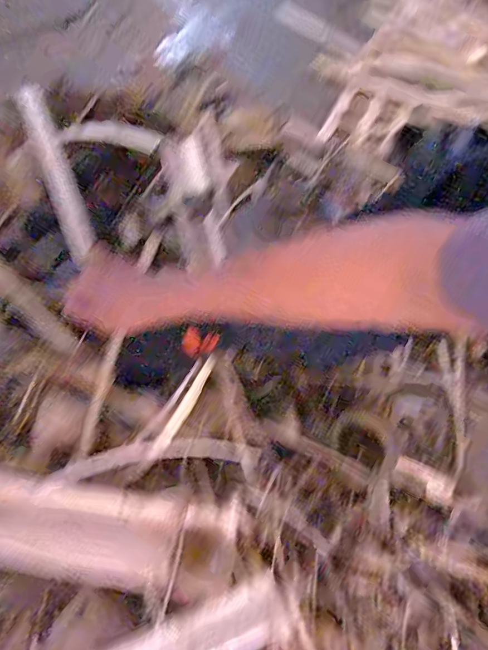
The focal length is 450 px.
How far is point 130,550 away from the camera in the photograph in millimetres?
449

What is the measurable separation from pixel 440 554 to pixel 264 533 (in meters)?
0.198

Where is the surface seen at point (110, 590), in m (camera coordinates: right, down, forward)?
(-0.130, 0.258, 0.435)

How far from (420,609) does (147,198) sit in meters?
0.599

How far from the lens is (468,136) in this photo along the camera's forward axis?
2.171 feet

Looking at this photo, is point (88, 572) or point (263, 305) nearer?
point (88, 572)

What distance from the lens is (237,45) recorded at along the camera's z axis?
985 mm

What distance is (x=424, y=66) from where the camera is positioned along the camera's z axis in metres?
0.806

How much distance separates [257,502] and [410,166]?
552 mm

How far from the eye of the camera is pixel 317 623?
43.4 cm

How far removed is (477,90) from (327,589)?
2.705 feet

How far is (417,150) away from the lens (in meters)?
0.698

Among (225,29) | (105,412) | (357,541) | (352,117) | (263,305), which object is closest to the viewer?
(357,541)

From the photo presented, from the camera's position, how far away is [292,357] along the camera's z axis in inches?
22.04

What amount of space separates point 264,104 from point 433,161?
0.525 metres

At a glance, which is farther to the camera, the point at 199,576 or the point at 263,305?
the point at 263,305

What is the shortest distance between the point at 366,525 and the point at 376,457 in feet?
0.248

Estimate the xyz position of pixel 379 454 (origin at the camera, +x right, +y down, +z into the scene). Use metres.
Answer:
(0.159, 0.152, 0.526)

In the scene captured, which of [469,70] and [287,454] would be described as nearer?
[287,454]

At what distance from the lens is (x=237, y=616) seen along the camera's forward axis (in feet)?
1.384

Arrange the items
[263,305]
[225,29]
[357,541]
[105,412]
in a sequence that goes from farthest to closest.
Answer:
[225,29]
[263,305]
[105,412]
[357,541]

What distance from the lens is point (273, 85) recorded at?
103.2cm

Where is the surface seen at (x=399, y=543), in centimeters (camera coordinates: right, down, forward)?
(17.0, 23.8, 48.9)
